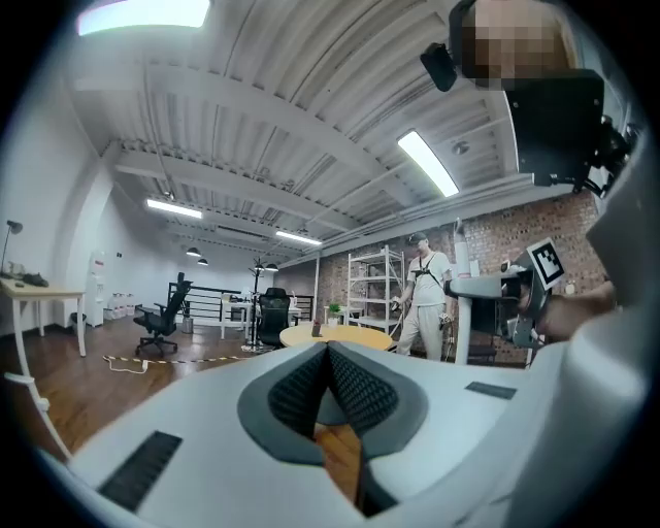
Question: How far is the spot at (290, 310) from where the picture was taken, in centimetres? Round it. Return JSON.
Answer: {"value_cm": 339}

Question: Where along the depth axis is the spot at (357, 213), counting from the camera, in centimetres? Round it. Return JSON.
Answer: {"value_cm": 418}

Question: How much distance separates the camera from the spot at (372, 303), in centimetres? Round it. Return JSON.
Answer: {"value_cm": 408}

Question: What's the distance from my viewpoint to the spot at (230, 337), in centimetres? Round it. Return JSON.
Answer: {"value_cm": 325}

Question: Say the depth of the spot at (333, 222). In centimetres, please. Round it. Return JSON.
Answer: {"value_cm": 399}

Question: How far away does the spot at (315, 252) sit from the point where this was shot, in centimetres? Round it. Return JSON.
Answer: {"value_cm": 658}

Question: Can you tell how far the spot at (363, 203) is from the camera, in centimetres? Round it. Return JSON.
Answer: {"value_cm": 367}

